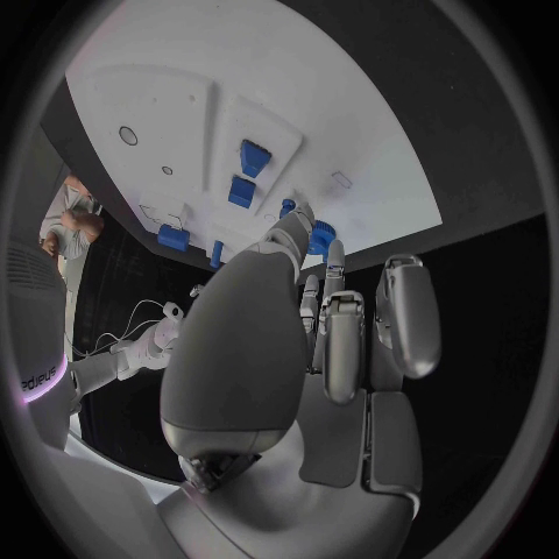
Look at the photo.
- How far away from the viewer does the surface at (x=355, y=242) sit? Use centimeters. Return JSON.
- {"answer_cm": 20.7}
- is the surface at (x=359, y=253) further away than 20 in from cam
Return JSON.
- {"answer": false}
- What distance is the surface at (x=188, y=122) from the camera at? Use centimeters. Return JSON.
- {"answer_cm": 7.9}
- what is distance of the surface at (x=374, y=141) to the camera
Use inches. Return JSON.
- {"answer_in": 3.2}
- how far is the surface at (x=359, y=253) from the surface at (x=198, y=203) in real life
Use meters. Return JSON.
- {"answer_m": 0.257}
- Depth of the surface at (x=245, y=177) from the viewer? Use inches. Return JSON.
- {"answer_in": 5.1}
